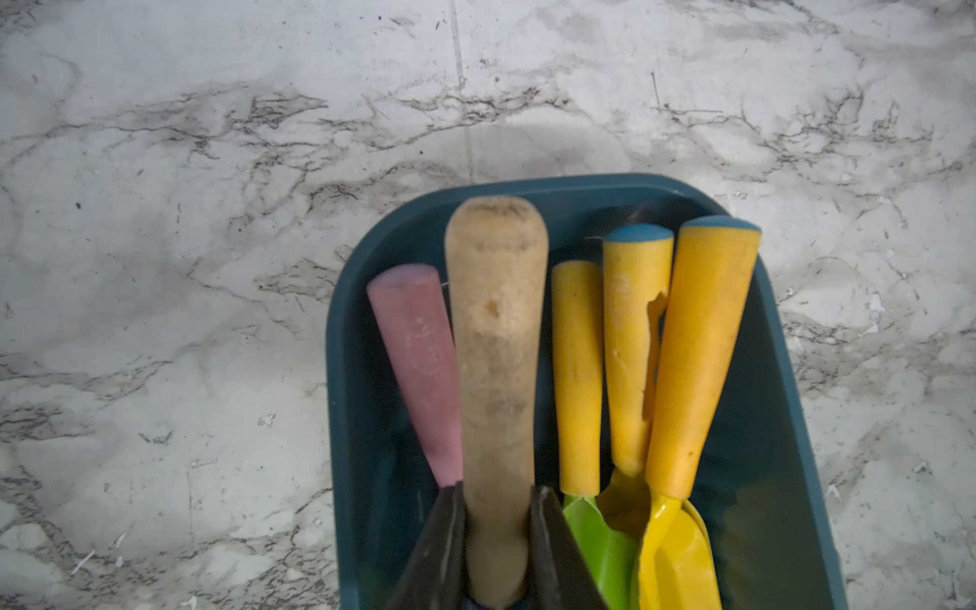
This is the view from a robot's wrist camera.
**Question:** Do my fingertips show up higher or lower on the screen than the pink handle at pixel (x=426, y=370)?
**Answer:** In the picture, the fingertips appear lower than the pink handle at pixel (x=426, y=370).

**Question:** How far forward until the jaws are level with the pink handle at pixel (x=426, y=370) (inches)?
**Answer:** Roughly 1.6 in ahead of the tips.

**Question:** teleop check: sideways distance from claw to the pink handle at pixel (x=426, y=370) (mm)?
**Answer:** Something like 24 mm to the left.

